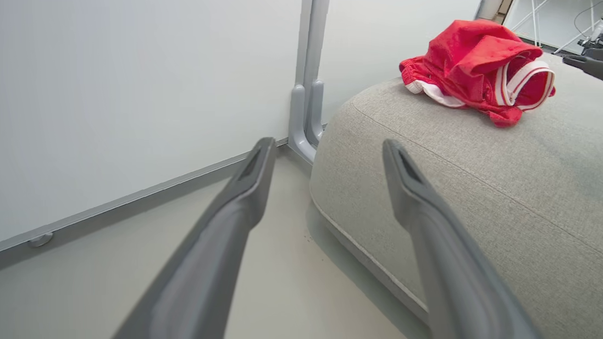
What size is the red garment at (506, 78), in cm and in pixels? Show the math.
Actual span ≈ 18.0 cm
Edge pixels: (429, 47), (550, 96)
Span in pixels = √((550 − 429)² + (96 − 47)²) = 131 px
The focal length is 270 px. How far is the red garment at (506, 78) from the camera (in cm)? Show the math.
Distance from the camera = focal length × actual span / span in pixels = 270 × 18.0 / 131 = 37.1 cm
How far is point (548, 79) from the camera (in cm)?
34.2
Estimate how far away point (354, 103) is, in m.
0.46
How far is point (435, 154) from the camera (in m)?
0.36
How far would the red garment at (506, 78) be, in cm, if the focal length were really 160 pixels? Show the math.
Distance from the camera = focal length × actual span / span in pixels = 160 × 18.0 / 131 = 22.0 cm
